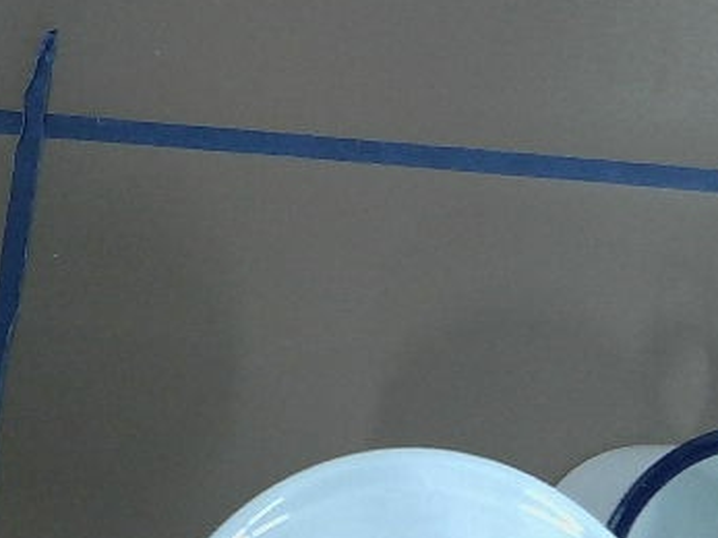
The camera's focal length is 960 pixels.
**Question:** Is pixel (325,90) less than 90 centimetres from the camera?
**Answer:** Yes.

